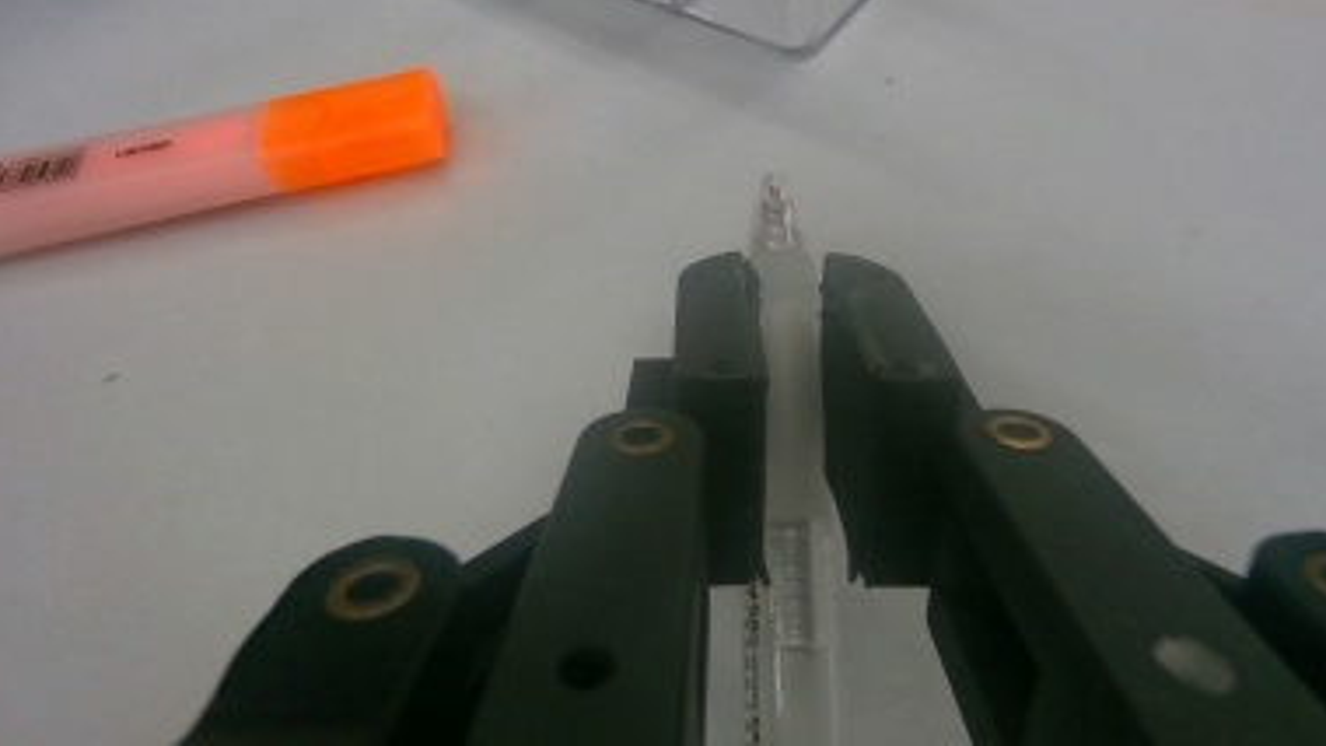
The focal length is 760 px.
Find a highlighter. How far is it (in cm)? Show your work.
Location: (341, 134)
Endpoints: (203, 117), (222, 206)
Size in pixels = √((222 − 203)² + (206 − 117)²) = 91 px
True size ≈ 2.2 cm
Depth = focal length × true size / size in pixels = 760 × 2.2 / 91 = 18.4 cm
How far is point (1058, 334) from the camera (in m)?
0.150
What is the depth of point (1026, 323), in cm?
15.2
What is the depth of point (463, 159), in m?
0.188
